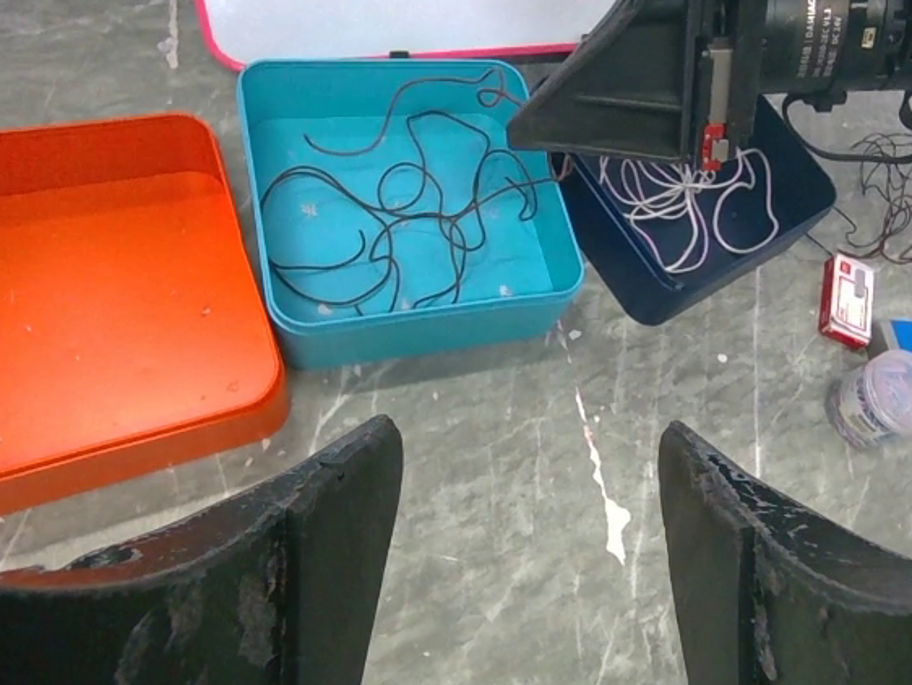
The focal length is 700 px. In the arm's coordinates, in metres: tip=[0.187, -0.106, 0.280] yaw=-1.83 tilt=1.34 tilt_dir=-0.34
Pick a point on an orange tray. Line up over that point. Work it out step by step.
Orange tray: pixel (80, 366)
Spot straight below the gripper: (392, 577)
Error right in the image ≈ -0.180 m
Error up in the image ≈ 0.100 m
Image right, in the arm's axes = (cos(yaw), sin(yaw)) = (cos(-1.83), sin(-1.83)) = (-0.256, -0.967)
Image up, in the arm's axes = (-sin(yaw), cos(yaw)) = (0.967, -0.256)
Move = error right * image right + error up * image up = -0.180 * (-0.256, -0.967) + 0.100 * (0.967, -0.256) = (0.143, 0.148) m
New position = tip + move = (0.187, -0.106) + (0.143, 0.148) = (0.330, 0.042) m
Distance to move = sqrt(0.143^2 + 0.148^2) = 0.206 m
Lined up already (within 0.02 m)? 0.206 >= 0.02, so no
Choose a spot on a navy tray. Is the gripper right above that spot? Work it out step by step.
Navy tray: pixel (658, 296)
Spot straight below the gripper: (392, 577)
Error right in the image ≈ 0.149 m
Error up in the image ≈ 0.180 m
Image right, in the arm's axes = (cos(yaw), sin(yaw)) = (cos(-1.83), sin(-1.83)) = (-0.256, -0.967)
Image up, in the arm's axes = (-sin(yaw), cos(yaw)) = (0.967, -0.256)
Move = error right * image right + error up * image up = 0.149 * (-0.256, -0.967) + 0.180 * (0.967, -0.256) = (0.136, -0.190) m
New position = tip + move = (0.187, -0.106) + (0.136, -0.190) = (0.323, -0.296) m
Distance to move = sqrt(0.136^2 + (-0.190)^2) = 0.234 m
Lined up (within 0.02 m)? 0.234 >= 0.02, so no
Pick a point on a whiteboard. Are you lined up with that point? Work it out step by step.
Whiteboard: pixel (289, 4)
Spot straight below the gripper: (392, 577)
Error right in the image ≈ -0.109 m
Error up in the image ≈ 0.341 m
Image right, in the arm's axes = (cos(yaw), sin(yaw)) = (cos(-1.83), sin(-1.83)) = (-0.256, -0.967)
Image up, in the arm's axes = (-sin(yaw), cos(yaw)) = (0.967, -0.256)
Move = error right * image right + error up * image up = -0.109 * (-0.256, -0.967) + 0.341 * (0.967, -0.256) = (0.358, 0.018) m
New position = tip + move = (0.187, -0.106) + (0.358, 0.018) = (0.545, -0.088) m
Distance to move = sqrt(0.358^2 + 0.018^2) = 0.358 m
Lined up (within 0.02 m)? 0.358 >= 0.02, so no
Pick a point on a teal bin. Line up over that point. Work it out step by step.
Teal bin: pixel (419, 250)
Spot straight below the gripper: (392, 577)
Error right in the image ≈ -0.005 m (measured in the arm's xy plane; from this camera angle, the point appears right of the landing spot)
Error up in the image ≈ 0.207 m
Image right, in the arm's axes = (cos(yaw), sin(yaw)) = (cos(-1.83), sin(-1.83)) = (-0.256, -0.967)
Image up, in the arm's axes = (-sin(yaw), cos(yaw)) = (0.967, -0.256)
Move = error right * image right + error up * image up = -0.005 * (-0.256, -0.967) + 0.207 * (0.967, -0.256) = (0.201, -0.048) m
New position = tip + move = (0.187, -0.106) + (0.201, -0.048) = (0.388, -0.154) m
Distance to move = sqrt(0.201^2 + (-0.048)^2) = 0.207 m
Lined up already (within 0.02 m)? 0.207 >= 0.02, so no
